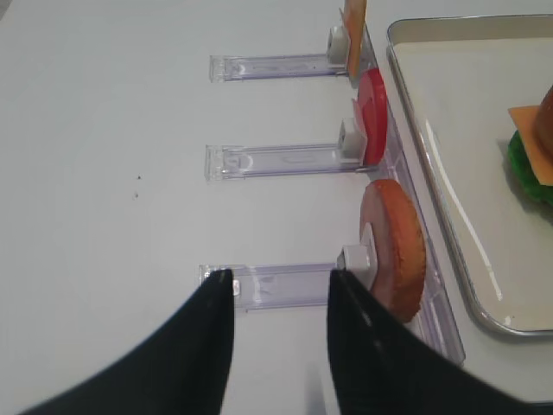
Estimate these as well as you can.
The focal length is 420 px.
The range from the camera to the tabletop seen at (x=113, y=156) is 17.0 inches.
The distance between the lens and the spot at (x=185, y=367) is 2.8 inches.
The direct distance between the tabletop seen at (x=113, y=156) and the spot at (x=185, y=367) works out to 15.6 inches.
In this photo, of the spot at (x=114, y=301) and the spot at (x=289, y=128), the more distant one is the spot at (x=289, y=128).
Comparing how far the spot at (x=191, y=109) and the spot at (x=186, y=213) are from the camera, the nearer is the spot at (x=186, y=213).
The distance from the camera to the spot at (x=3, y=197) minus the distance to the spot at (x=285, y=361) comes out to 4.1 inches.
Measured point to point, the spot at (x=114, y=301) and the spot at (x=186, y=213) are 3.7 inches apart.
